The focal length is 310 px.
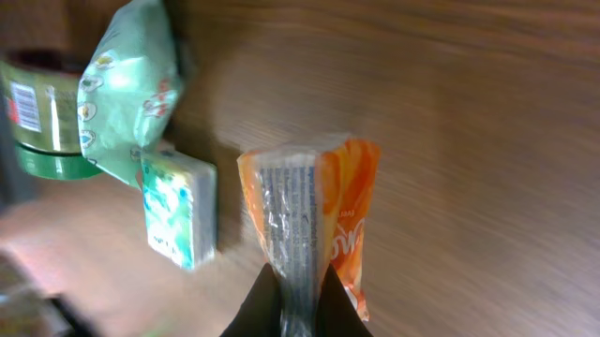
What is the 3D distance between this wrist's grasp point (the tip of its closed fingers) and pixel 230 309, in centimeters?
17.3

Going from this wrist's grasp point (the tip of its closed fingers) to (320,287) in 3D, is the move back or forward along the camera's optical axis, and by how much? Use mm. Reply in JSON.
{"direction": "back", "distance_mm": 20}

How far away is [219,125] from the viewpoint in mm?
197

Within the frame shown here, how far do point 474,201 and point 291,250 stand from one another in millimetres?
85

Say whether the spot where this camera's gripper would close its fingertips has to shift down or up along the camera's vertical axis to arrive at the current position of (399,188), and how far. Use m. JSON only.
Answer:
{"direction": "up", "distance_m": 0.025}

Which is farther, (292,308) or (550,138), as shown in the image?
(550,138)

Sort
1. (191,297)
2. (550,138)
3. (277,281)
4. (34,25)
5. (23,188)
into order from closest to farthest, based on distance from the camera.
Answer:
(277,281) → (550,138) → (191,297) → (34,25) → (23,188)

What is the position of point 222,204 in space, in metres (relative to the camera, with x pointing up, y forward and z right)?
(-0.026, 0.214, -0.052)

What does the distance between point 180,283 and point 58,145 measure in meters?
0.149

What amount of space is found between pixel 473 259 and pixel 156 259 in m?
0.269

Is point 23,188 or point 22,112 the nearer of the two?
point 22,112

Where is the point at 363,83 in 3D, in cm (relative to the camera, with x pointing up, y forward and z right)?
(3.8, 13.8, 3.0)

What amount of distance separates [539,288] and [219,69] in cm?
19.0

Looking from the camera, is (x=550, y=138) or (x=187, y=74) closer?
(x=550, y=138)

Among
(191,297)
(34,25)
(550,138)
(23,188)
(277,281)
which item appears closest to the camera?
(277,281)

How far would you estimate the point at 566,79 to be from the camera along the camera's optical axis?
0.099 meters

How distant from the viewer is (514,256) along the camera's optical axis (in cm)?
12.0

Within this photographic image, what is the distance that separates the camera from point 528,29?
4.00 inches

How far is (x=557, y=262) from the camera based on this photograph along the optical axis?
0.113 metres

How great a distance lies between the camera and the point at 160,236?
0.213m

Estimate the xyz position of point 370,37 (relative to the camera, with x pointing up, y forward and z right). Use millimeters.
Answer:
(56, 131, 32)

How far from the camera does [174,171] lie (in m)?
0.188

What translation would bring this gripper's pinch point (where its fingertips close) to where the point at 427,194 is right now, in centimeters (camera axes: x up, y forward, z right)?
(2.3, 3.9, 5.7)

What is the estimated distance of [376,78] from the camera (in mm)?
134

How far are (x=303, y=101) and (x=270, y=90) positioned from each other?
0.022m

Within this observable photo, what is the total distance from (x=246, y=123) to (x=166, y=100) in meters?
0.055

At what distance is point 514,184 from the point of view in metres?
0.114
